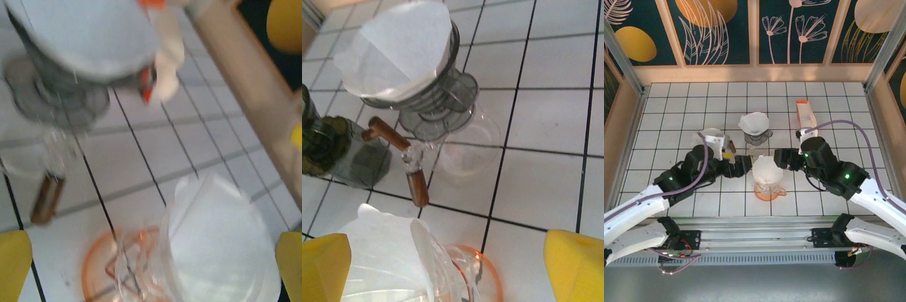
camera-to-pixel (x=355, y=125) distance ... 0.349 m
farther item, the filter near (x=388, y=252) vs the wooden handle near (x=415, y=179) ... The wooden handle
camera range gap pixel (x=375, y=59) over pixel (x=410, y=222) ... 0.082 m
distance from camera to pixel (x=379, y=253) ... 0.188 m
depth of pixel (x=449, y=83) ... 0.196 m
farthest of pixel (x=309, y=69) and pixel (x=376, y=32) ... Pixel (x=309, y=69)
